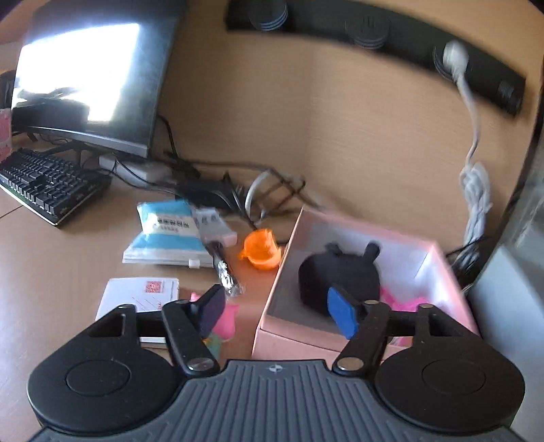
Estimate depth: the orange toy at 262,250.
29.6cm, roughly.
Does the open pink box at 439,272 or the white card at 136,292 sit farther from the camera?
Looks like the open pink box.
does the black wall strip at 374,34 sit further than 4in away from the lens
Yes.
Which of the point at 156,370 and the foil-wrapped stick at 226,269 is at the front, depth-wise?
The point at 156,370 is closer to the camera.
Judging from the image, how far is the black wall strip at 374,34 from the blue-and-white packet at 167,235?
Approximately 35.9cm.
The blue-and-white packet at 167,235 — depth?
Approximately 25.4cm.
